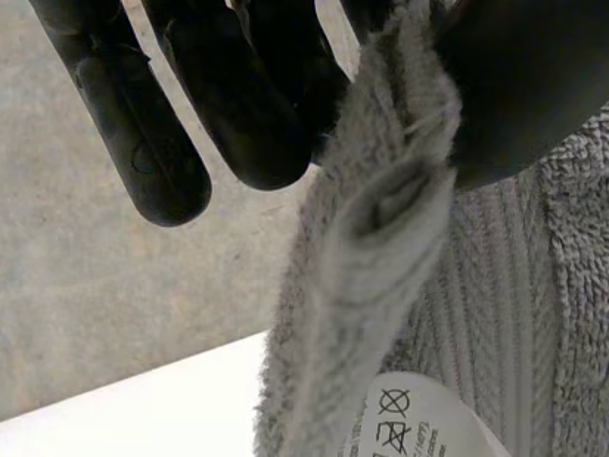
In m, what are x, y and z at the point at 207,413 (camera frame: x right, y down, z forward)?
(-0.092, 0.176, 0.560)

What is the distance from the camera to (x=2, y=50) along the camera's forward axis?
0.612 metres

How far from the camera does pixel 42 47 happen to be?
2.035 feet

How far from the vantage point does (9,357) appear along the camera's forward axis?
0.655m

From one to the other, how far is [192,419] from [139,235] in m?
0.224

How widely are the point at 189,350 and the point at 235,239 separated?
14.3 centimetres

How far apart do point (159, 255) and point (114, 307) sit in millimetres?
77

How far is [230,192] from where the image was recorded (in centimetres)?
69.5

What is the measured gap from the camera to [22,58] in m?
0.618

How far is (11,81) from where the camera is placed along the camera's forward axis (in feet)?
2.028

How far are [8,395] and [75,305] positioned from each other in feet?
0.395

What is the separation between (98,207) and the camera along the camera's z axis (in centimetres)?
65.8

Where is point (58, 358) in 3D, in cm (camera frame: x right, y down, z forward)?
(-27.5, 14.6, 66.9)

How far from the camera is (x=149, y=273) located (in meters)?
0.682

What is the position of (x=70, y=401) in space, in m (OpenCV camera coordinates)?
(-0.260, 0.193, 0.666)

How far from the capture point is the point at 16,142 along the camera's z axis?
2.059ft
